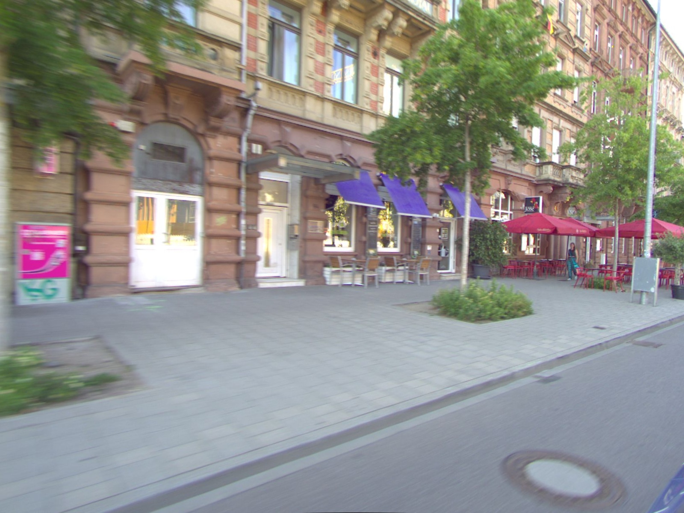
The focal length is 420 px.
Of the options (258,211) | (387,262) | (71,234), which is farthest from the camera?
(387,262)

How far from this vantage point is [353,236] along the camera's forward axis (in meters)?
13.8

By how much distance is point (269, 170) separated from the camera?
12.3 m

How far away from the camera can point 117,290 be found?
8959 millimetres

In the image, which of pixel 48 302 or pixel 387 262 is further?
pixel 387 262

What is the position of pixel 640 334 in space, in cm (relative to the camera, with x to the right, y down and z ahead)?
(559, 141, 777)

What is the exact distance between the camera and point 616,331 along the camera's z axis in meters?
7.39

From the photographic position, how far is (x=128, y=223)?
9.03 metres

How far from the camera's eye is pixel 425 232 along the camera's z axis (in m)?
15.4

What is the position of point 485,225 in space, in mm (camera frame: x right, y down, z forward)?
(5843, -1198, 17083)

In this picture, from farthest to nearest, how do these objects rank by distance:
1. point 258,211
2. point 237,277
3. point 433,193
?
point 433,193, point 258,211, point 237,277

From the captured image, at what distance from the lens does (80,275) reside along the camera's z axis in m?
8.82

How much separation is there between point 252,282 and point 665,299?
11.7m

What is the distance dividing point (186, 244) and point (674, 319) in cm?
1130

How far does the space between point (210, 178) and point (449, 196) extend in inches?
384

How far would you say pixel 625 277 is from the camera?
1731 centimetres

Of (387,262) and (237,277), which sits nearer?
(237,277)

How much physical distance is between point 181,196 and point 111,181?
1.54 meters

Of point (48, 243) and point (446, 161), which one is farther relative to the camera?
point (446, 161)

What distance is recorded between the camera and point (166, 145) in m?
9.98

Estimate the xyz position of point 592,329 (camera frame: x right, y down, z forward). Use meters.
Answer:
(4.50, 1.26, 7.49)

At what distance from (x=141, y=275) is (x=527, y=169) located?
17181mm

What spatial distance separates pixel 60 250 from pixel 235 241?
12.5 feet
